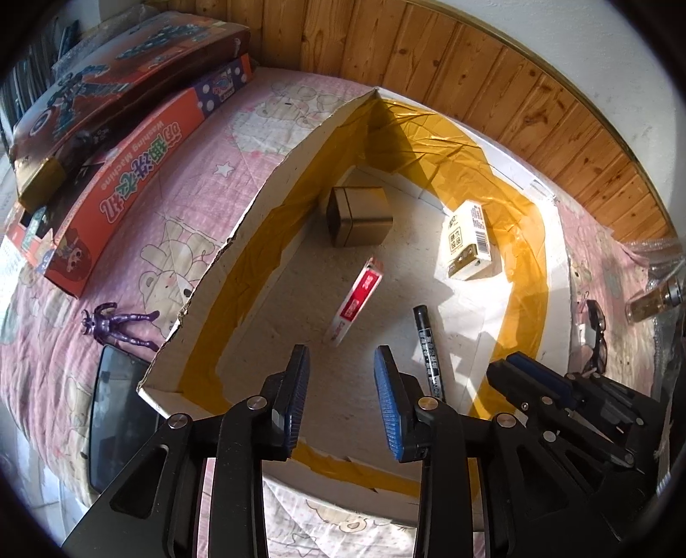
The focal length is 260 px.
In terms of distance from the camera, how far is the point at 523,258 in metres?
0.234

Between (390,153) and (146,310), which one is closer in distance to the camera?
(146,310)

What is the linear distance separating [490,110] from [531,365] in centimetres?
51.1

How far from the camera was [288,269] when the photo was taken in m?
0.249

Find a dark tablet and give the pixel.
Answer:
[116,412]

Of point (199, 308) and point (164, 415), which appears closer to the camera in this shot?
point (164, 415)

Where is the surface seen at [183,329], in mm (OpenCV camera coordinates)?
(-75, 21, 110)

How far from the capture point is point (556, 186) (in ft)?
1.424

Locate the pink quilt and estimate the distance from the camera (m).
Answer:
(180, 184), 0.268 m

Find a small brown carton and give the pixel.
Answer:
[358,214]

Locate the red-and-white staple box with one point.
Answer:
(356, 302)

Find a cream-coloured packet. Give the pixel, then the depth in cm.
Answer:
(467,240), 24.6 cm

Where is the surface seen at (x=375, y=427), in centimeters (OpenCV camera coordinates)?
(3.1, 12.5, 20.7)

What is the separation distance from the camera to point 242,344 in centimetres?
21.4

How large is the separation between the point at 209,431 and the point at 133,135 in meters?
0.348

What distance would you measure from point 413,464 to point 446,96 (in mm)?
592

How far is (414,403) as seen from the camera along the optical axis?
3.14 inches

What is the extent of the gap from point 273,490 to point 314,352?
0.133 metres

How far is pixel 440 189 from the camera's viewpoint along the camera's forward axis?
28.5 cm

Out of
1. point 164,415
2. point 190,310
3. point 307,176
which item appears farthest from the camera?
point 307,176

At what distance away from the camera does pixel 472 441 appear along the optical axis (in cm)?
6.4

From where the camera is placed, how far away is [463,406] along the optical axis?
8.86 inches

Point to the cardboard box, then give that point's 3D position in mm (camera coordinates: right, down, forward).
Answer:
(257, 205), at (-46, -44, 140)
